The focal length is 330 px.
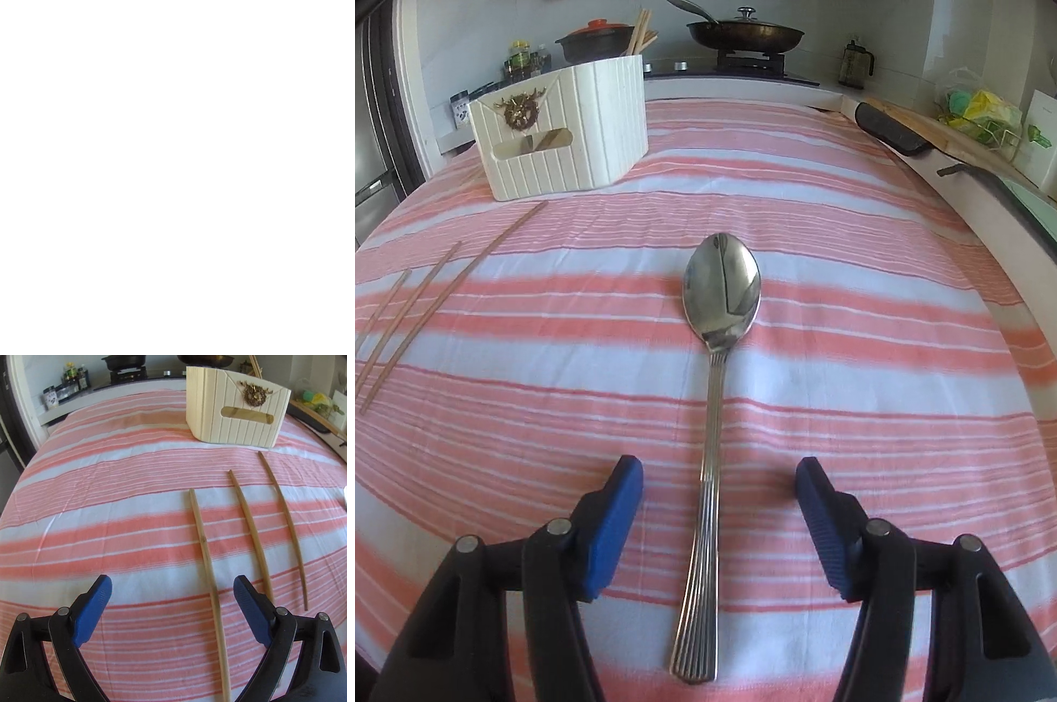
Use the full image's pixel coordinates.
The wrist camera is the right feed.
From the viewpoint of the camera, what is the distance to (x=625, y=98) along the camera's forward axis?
0.240m

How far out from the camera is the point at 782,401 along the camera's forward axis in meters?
0.139

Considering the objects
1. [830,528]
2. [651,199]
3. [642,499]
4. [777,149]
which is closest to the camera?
[830,528]

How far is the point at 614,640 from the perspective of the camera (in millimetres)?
78

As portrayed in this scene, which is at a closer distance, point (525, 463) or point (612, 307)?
point (525, 463)

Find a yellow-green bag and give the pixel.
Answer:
[976, 109]

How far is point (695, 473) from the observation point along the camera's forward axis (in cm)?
12.1

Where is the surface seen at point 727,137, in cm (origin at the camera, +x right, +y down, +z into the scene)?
(2.5, -26.7, 35.2)

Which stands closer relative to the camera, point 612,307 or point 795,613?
point 795,613

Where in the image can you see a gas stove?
(749, 62)

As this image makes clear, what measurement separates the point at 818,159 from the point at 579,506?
39.1 centimetres

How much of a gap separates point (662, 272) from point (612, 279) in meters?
0.030

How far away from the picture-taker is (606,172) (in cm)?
26.4

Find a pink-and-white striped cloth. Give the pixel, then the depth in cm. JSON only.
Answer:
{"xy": [858, 345], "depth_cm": 15.8}

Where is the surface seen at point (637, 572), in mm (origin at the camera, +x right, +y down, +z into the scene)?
(-25, 77, 96)

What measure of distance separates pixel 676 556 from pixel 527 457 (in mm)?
75

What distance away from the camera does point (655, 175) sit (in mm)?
280

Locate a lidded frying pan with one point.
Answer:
(746, 32)

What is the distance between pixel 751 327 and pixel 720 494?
3.27 inches

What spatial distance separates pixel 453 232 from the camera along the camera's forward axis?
253 mm

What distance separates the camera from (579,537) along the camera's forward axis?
69 millimetres

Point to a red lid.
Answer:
[598,25]
